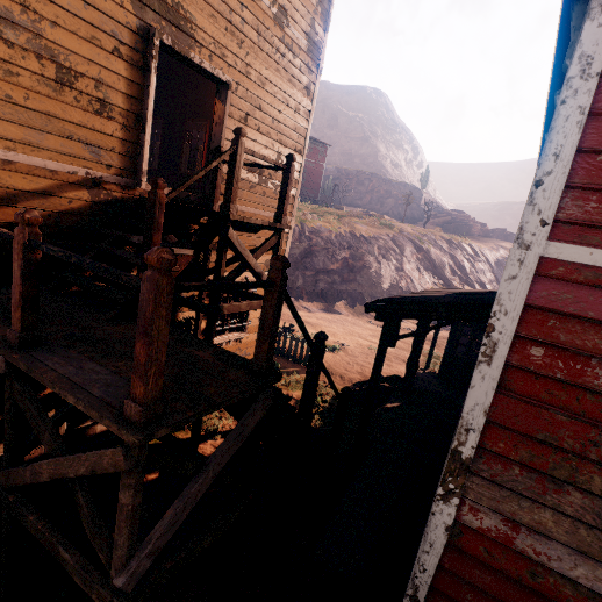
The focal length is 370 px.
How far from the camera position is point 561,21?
332 centimetres

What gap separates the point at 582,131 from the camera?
7.45 ft

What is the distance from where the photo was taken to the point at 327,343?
16.7 m

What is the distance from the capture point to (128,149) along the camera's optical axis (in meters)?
5.95

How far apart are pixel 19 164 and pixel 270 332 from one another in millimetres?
4041

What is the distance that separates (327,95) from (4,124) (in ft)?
284

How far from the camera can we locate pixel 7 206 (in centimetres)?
482

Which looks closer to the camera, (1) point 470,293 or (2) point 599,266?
(2) point 599,266

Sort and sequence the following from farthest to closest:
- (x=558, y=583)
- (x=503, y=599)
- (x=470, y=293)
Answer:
(x=470, y=293)
(x=503, y=599)
(x=558, y=583)

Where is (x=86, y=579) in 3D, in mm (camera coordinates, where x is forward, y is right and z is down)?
(2807, -1626, 2120)

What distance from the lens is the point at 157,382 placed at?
8.19 ft

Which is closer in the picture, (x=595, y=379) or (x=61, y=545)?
(x=595, y=379)

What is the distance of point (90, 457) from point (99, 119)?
488 centimetres

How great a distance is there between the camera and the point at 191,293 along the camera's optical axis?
7.86m

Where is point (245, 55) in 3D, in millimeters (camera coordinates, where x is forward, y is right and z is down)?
(7457, -1071, -4817)

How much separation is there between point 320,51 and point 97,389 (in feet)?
32.1

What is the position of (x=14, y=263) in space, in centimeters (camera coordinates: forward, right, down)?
(317, -239, -31)

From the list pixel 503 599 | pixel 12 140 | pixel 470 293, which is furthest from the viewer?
pixel 470 293

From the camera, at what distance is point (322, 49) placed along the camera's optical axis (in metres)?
9.46

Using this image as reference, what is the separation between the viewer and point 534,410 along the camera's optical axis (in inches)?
97.7

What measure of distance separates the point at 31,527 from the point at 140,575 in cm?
122

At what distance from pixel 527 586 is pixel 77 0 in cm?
775

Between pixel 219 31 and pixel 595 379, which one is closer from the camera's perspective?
pixel 595 379
